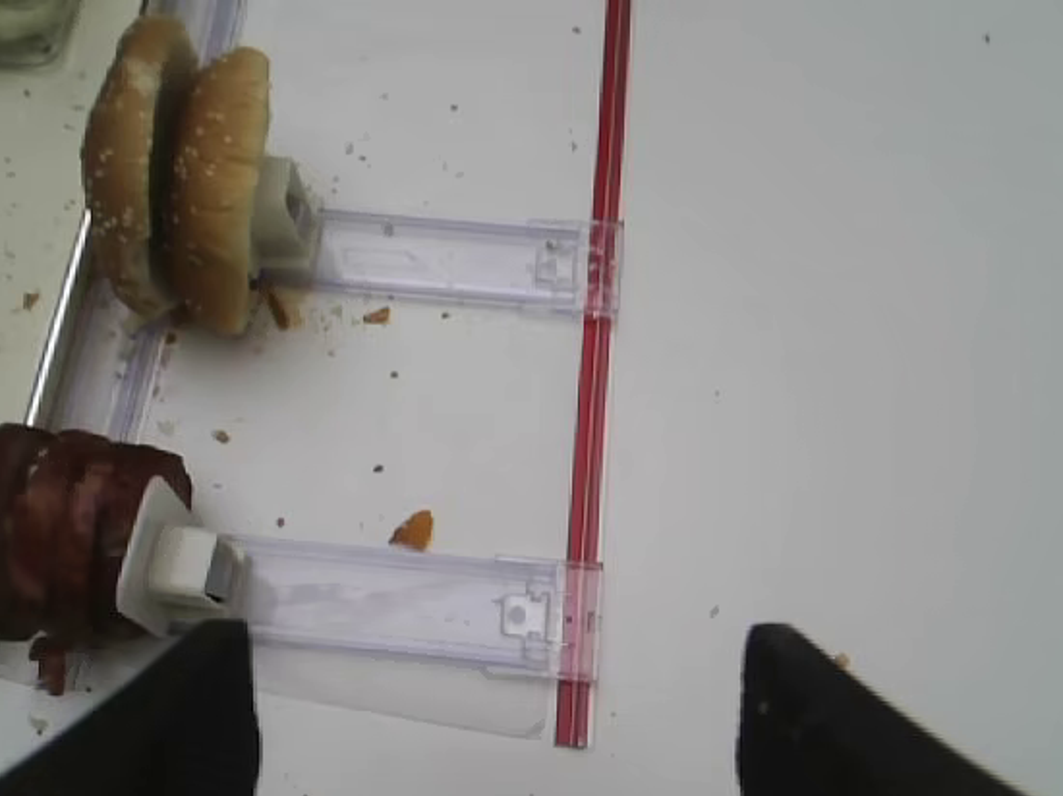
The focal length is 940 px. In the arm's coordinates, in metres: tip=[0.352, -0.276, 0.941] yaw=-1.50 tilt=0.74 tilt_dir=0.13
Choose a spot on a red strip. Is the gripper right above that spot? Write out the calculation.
Red strip: pixel (574, 696)
Where the gripper would land: (528, 751)
Offset right in the picture: about 0.014 m
Offset up in the picture: about 0.017 m
Picture right, in the arm's axes = (cos(yaw), sin(yaw)) = (cos(-1.50), sin(-1.50)) = (0.071, -0.997)
Picture up, in the arm's axes = (-sin(yaw), cos(yaw)) = (0.997, 0.071)
Move = offset right * picture right + offset up * picture up = 0.014 * (0.071, -0.997) + 0.017 * (0.997, 0.071) = (0.018, -0.013) m
Target = tip + move = (0.352, -0.276) + (0.018, -0.013) = (0.370, -0.289) m
Distance to move = sqrt(0.018^2 + (-0.013)^2) = 0.022 m
Lined up (within 0.02 m)? 0.022 >= 0.02, so no
